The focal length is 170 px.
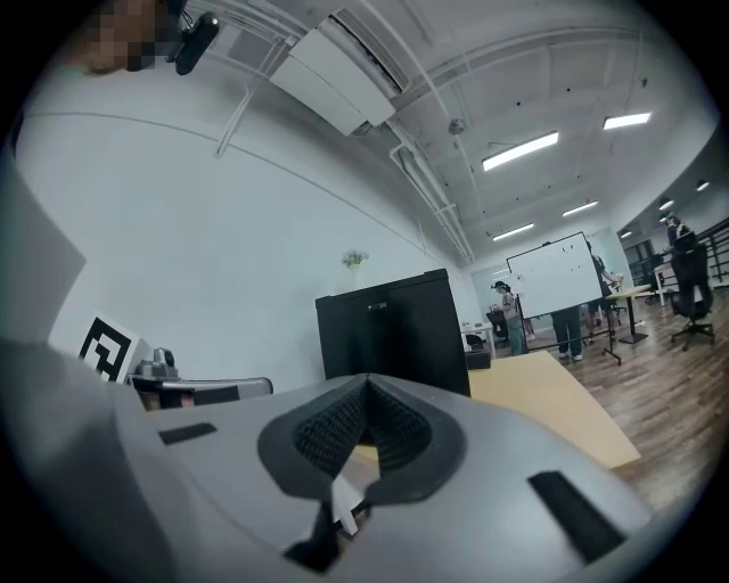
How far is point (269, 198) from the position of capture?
0.81 meters

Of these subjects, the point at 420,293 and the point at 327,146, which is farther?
the point at 327,146

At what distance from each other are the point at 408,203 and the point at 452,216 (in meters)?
0.86

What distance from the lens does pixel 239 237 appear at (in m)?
0.64

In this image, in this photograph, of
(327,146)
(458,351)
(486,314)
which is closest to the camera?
(458,351)

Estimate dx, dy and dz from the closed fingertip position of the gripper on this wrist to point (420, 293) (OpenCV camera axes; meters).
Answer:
(0.150, -0.047, 0.341)

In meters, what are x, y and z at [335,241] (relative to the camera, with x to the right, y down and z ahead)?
(-0.213, -0.327, 1.118)

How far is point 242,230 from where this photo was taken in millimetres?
658

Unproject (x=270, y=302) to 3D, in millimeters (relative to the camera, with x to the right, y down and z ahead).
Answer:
(-419, 50, 689)

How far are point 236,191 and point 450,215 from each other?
3.18 meters

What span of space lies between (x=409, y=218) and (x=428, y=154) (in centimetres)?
119.4

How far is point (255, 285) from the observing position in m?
0.66

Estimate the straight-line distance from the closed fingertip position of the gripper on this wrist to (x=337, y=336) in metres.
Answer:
0.41

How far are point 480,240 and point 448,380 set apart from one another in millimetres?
5367

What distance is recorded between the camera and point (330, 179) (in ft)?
4.29

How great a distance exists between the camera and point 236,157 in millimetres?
679

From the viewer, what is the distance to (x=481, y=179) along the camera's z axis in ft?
9.21

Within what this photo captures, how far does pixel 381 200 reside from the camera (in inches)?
77.41

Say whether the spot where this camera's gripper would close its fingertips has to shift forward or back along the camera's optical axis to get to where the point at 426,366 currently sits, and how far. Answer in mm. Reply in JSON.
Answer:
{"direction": "forward", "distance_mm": 306}

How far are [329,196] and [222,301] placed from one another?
105.2 centimetres

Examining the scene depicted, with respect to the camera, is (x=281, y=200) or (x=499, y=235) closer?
(x=281, y=200)

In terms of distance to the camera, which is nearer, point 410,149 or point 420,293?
point 420,293

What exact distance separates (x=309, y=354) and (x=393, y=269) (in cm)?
114.0

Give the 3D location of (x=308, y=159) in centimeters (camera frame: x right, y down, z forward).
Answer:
(-47.5, -105.4, 115.0)

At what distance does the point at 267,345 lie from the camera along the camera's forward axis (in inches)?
24.57

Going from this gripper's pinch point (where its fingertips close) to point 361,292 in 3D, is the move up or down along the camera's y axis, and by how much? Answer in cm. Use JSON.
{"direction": "up", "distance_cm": 4.9}

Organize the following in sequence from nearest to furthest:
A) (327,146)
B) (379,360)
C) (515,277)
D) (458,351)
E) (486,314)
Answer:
(458,351)
(379,360)
(327,146)
(515,277)
(486,314)
